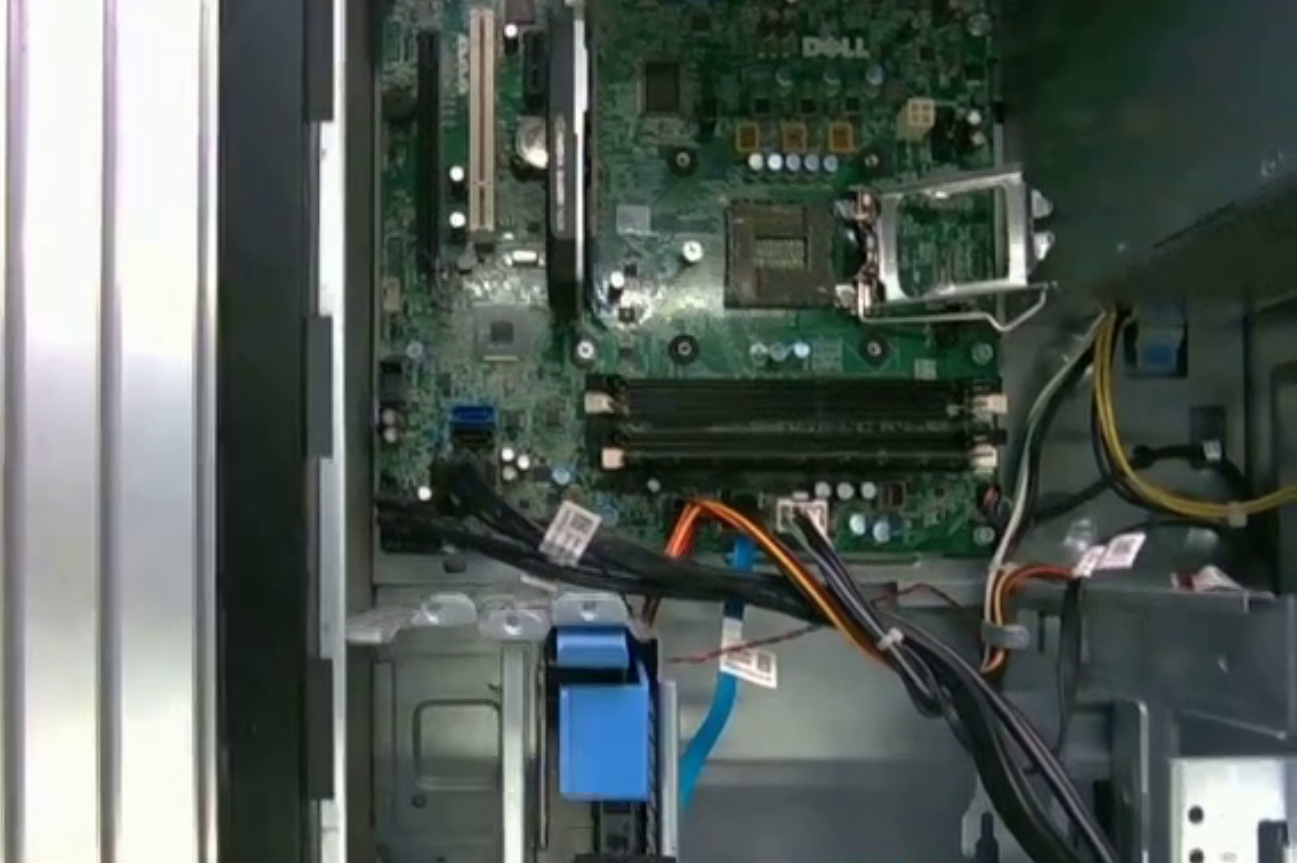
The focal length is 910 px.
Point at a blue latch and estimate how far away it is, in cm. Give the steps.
Pixel: (603, 713)
Opposite edges: (602, 628), (605, 799)
Apparent size = √((605 - 602)² + (799 - 628)²) = 171 px
True size ≈ 4.0 cm
Depth = focal length × true size / apparent size = 910 × 4.0 / 171 = 21.3 cm
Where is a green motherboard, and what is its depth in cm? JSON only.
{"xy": [624, 170], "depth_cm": 35.6}
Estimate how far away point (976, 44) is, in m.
0.357
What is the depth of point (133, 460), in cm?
37.0
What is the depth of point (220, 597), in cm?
19.5
